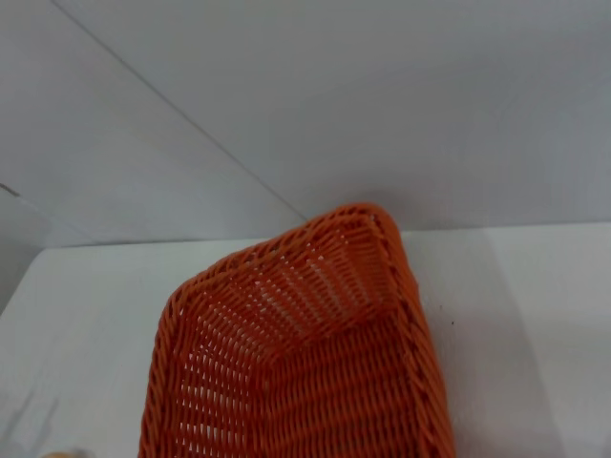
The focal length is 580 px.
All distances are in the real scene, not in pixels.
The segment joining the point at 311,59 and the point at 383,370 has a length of 20.3 centimeters.
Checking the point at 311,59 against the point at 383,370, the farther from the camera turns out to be the point at 383,370.
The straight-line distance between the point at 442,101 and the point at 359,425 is 20.6 centimeters.
